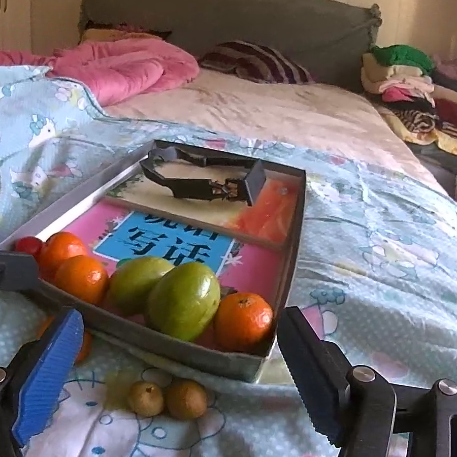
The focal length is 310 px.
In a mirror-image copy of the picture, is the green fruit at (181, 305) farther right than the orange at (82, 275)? no
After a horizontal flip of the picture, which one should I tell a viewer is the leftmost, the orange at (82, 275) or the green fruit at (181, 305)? the green fruit
